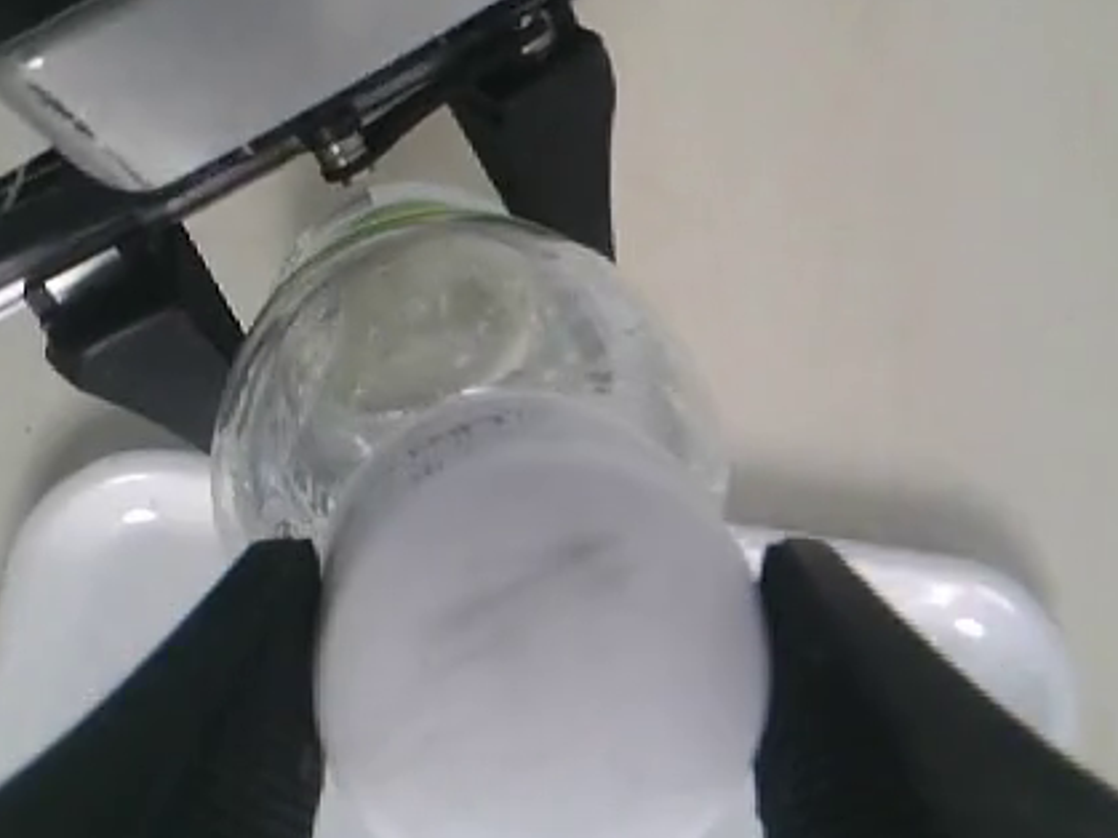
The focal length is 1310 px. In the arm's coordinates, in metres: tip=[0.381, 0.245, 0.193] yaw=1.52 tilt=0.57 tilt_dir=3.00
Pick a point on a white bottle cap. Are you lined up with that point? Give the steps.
White bottle cap: at (537, 676)
Where the gripper would land: (463, 587)
Offset right in the picture ≈ -0.003 m
Offset up in the picture ≈ -0.001 m
Picture right, in the arm's axes = (cos(yaw), sin(yaw)) = (cos(1.52), sin(1.52)) = (0.051, 0.999)
Picture up, in the arm's axes = (-sin(yaw), cos(yaw)) = (-0.999, 0.051)
Move = offset right × picture right + offset up × picture up = -0.003 × (0.051, 0.999) + (-0.001) × (-0.999, 0.051) = (0.001, -0.003) m
Goal = tip + move = (0.381, 0.245) + (0.001, -0.003) = (0.382, 0.242) m
Length of the move = √(0.001² + (-0.003)²) = 0.003 m
Lined up (within 0.02 m)? 0.003 < 0.02, so yes
